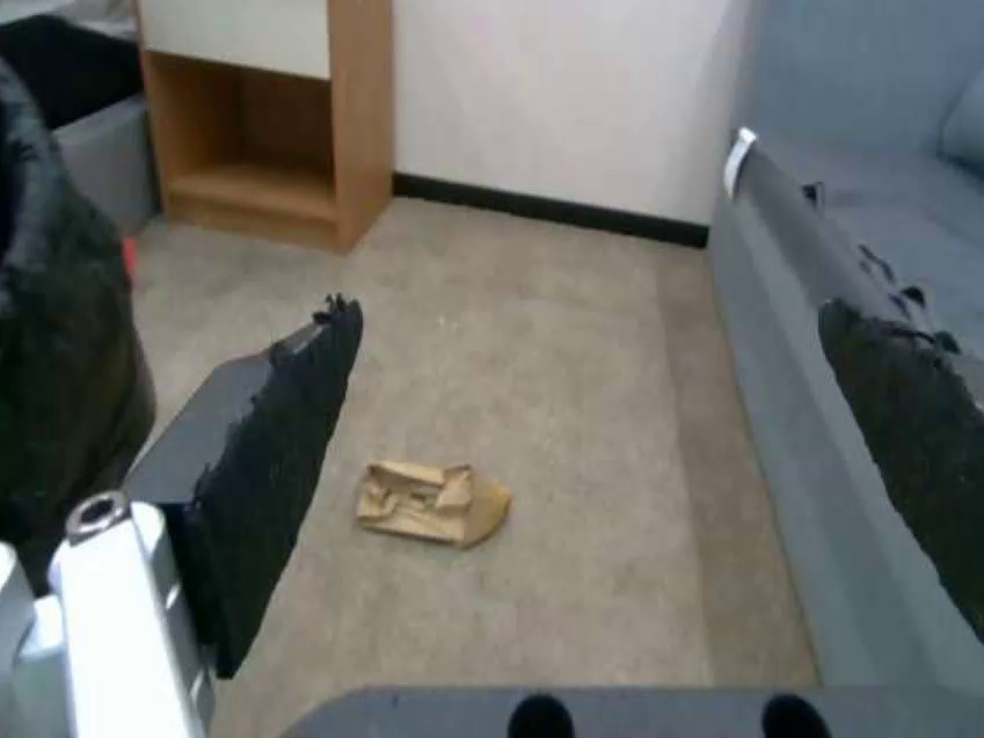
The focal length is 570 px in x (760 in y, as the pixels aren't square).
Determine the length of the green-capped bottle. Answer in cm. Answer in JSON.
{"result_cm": null}
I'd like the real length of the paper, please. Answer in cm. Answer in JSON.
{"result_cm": 17.8}
